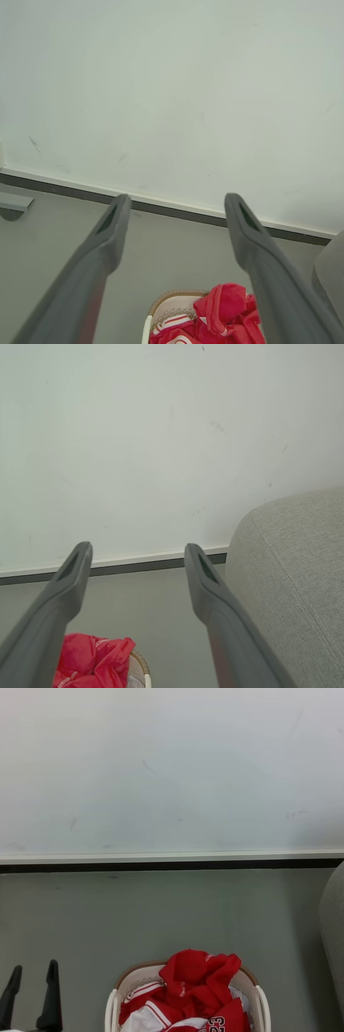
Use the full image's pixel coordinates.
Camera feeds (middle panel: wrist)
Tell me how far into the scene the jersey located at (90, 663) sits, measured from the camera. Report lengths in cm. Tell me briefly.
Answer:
The camera is 39.6 cm from the jersey located at (90, 663).
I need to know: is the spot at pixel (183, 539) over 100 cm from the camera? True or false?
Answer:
false
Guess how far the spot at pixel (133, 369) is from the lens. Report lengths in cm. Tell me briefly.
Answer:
That's 53.1 cm.
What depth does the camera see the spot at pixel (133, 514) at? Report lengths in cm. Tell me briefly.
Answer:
Maybe 70.4 cm.
